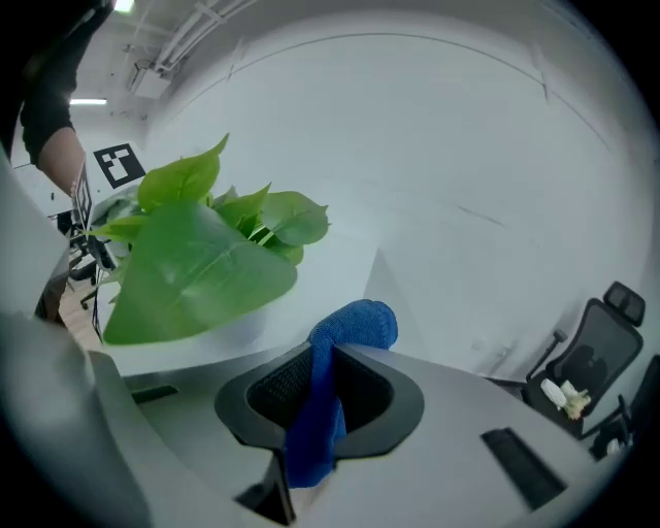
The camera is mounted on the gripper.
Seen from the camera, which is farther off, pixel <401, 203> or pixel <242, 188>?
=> Farther: pixel <242, 188>
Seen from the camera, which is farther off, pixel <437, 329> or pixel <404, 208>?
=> Farther: pixel <437, 329>
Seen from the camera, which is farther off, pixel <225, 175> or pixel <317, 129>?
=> Farther: pixel <225, 175>
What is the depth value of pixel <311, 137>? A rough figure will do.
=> Its depth is about 73 centimetres.
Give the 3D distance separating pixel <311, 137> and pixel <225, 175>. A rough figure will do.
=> About 82 centimetres apart.
